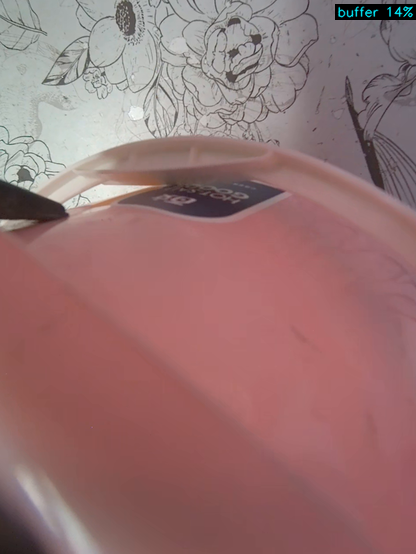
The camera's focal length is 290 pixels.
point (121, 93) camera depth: 22 centimetres
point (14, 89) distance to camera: 23 centimetres
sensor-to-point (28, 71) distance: 22 centimetres
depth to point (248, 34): 19 centimetres
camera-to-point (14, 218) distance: 7 centimetres
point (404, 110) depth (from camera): 19 centimetres
